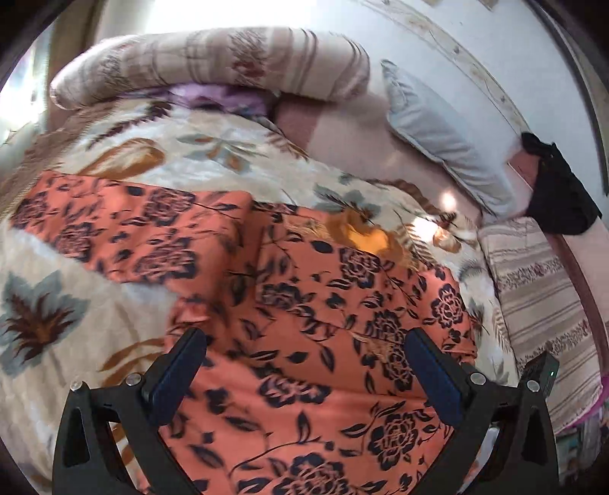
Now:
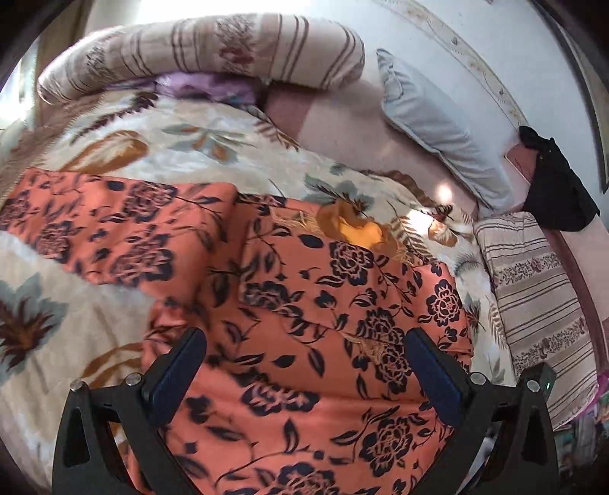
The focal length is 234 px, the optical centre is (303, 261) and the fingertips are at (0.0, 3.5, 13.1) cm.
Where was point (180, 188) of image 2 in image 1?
[198, 195]
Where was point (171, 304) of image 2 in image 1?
[195, 301]
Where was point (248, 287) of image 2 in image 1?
[265, 288]
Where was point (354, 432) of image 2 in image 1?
[363, 425]
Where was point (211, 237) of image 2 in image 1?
[231, 241]
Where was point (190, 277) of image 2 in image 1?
[214, 276]
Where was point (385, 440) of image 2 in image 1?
[392, 434]
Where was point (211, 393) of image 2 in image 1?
[230, 385]
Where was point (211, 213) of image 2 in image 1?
[231, 219]
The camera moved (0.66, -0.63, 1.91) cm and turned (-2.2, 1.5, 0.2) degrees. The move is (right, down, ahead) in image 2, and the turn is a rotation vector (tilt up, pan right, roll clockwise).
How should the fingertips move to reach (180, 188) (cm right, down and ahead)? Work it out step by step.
Same point in image 1: (198, 195)
Lens distortion: too large to triangulate
Depth ≈ 24.3 cm
Right of the camera ≈ -14.8 cm
Down from the camera ≈ -8.8 cm
Offset = (right, down, depth) − fingertips = (-14.8, -8.8, 24.3) − (0.0, 3.5, 13.1) = (-14.8, -12.3, 11.2) cm
Is that point where the fingertips would close? no
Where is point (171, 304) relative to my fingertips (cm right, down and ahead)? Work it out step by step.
Same point in image 1: (195, 301)
Lens distortion: too large to triangulate
Depth ≈ 14.7 cm
Right of the camera ≈ -9.5 cm
Down from the camera ≈ 3.1 cm
Offset = (right, down, depth) − fingertips = (-9.5, 3.1, 14.7) − (0.0, 3.5, 13.1) = (-9.5, -0.4, 1.6) cm
Is that point where the fingertips would close? no
